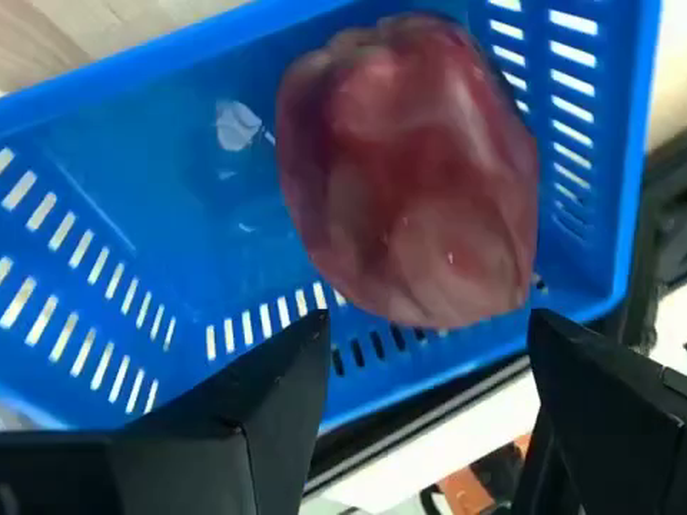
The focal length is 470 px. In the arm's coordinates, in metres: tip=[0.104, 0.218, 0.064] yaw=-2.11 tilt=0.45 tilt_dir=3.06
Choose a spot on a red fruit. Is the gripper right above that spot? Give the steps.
Red fruit: pixel (414, 186)
Spot straight below the gripper: (388, 169)
Error right in the image ≈ -0.003 m
Error up in the image ≈ 0.028 m (measured in the arm's xy plane; from this camera angle, the point appears below the landing spot)
Image right, in the arm's axes = (cos(yaw), sin(yaw)) = (cos(-2.11), sin(-2.11)) = (-0.513, -0.858)
Image up, in the arm's axes = (-sin(yaw), cos(yaw)) = (0.858, -0.513)
Move = error right · image right + error up · image up = -0.003 · (-0.513, -0.858) + 0.028 · (0.858, -0.513) = (0.026, -0.012) m
Target = tip + move = (0.104, 0.218) + (0.026, -0.012) = (0.130, 0.206) m
Length of the move = √(0.026² + (-0.012)²) = 0.029 m
Lined up (within 0.02 m)? 0.029 ≥ 0.02, so no
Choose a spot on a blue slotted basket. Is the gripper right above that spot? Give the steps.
Blue slotted basket: pixel (70, 200)
Spot straight below the gripper: (388, 169)
Error right in the image ≈ -0.097 m
Error up in the image ≈ 0.007 m (measured in the arm's xy plane; from this camera angle, the point appears below the landing spot)
Image right, in the arm's axes = (cos(yaw), sin(yaw)) = (cos(-2.11), sin(-2.11)) = (-0.513, -0.858)
Image up, in the arm's axes = (-sin(yaw), cos(yaw)) = (0.858, -0.513)
Move = error right · image right + error up · image up = -0.097 · (-0.513, -0.858) + 0.007 · (0.858, -0.513) = (0.056, 0.080) m
Target = tip + move = (0.104, 0.218) + (0.056, 0.080) = (0.160, 0.298) m
Length of the move = √(0.056² + 0.080²) = 0.098 m
Lined up (within 0.02 m)? 0.098 ≥ 0.02, so no
